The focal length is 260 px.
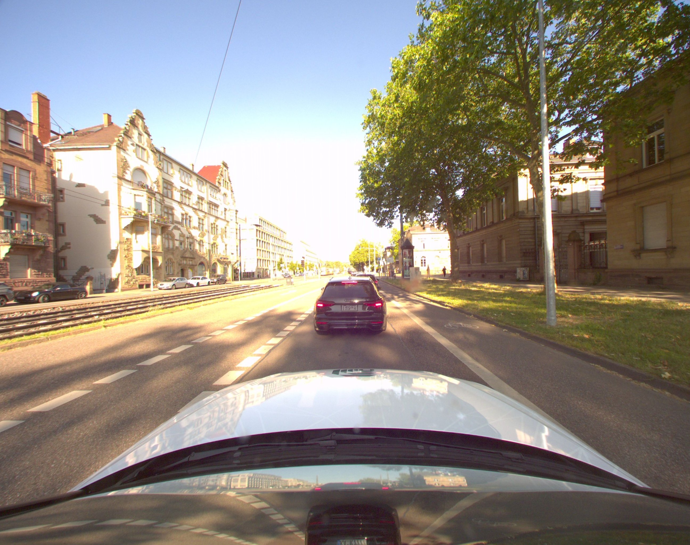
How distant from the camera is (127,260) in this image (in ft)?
97.3

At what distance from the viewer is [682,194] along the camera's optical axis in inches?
427

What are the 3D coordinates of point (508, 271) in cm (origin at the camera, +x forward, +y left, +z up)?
(2339, -1435, -7)

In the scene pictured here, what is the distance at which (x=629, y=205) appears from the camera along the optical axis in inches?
509

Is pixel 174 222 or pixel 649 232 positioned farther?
pixel 174 222

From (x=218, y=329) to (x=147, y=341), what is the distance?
5.17 feet

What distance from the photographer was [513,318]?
7023 mm

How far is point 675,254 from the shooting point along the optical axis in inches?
439

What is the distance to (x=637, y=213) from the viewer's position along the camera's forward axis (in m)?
12.6

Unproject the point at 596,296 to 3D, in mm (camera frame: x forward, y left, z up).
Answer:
(9810, -9356, -951)

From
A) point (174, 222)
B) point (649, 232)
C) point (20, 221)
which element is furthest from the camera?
point (174, 222)

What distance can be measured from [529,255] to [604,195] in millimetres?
7820

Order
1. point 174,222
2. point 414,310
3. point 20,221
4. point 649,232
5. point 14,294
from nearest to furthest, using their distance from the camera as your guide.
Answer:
1. point 414,310
2. point 649,232
3. point 14,294
4. point 20,221
5. point 174,222

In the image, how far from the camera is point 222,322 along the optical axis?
8.15 meters

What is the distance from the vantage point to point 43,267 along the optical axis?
2171cm

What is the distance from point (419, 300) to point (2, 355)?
13503mm

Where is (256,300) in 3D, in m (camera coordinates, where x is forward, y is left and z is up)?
(14.10, 5.10, -1.61)

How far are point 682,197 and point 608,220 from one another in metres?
3.22

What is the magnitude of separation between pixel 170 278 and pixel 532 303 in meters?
36.3

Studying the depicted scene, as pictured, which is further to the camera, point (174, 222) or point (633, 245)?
point (174, 222)

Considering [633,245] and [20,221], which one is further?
[20,221]

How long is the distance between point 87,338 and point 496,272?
92.4 ft

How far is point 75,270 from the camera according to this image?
94.0ft
